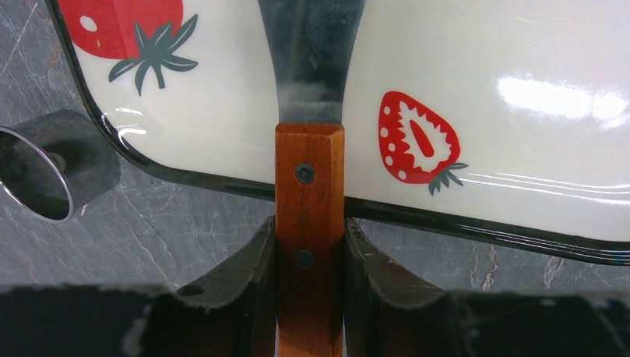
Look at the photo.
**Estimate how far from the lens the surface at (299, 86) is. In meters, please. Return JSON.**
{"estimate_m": 0.110}

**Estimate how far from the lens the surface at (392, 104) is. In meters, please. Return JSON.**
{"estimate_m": 0.131}

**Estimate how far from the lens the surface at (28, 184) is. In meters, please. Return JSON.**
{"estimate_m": 0.200}

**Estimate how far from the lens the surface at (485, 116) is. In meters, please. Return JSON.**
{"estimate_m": 0.122}

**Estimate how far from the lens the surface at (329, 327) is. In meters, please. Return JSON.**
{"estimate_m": 0.116}

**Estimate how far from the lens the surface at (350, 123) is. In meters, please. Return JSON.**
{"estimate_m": 0.140}

